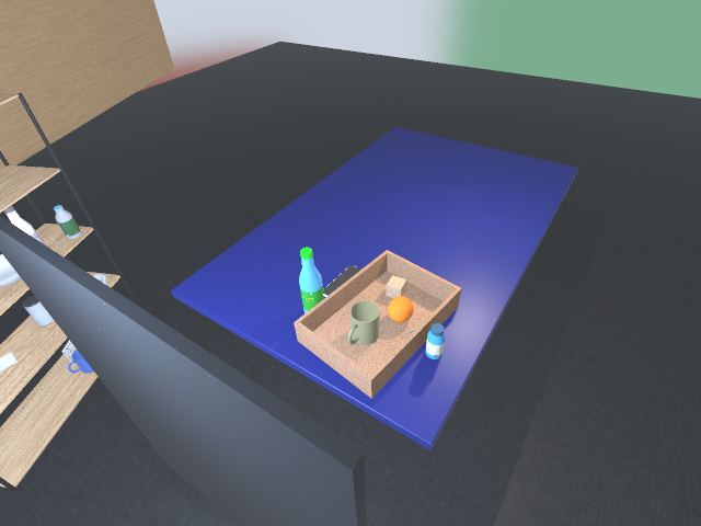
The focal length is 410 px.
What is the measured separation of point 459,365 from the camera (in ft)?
3.354

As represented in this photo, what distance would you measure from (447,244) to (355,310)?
1.539ft

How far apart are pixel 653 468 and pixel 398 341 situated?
113.9 cm

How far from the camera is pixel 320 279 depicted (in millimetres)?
1073

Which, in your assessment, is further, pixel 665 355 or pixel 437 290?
pixel 665 355

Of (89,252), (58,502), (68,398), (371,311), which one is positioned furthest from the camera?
(89,252)

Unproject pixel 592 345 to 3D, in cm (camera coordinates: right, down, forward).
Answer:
(108.9, 37.3, 185.4)

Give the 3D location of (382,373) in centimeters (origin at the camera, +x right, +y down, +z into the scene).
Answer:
(7.4, 25.4, 94.7)

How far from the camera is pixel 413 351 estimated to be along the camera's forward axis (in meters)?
1.042

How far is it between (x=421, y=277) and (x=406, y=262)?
0.200 ft

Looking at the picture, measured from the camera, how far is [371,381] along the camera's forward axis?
920 millimetres

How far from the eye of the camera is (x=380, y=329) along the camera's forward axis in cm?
111.6

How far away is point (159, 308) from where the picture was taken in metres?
2.145

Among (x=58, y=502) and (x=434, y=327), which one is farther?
(x=58, y=502)

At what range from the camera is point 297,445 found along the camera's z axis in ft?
1.456

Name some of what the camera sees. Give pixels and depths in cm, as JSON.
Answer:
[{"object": "block", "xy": [395, 287], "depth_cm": 117.0}, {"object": "bottle", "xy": [310, 281], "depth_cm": 105.4}, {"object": "mug", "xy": [360, 329], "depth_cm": 103.7}]

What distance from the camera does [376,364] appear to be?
1.032m

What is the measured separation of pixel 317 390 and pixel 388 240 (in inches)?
29.58
